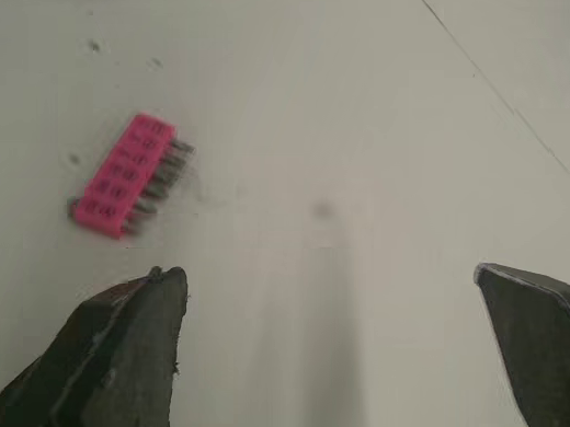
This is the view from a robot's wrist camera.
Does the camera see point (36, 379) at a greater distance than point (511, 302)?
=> No
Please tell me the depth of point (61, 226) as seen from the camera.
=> Roughly 6 inches
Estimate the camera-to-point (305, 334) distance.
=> Roughly 6 inches
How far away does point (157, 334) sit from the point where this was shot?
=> Roughly 3 inches
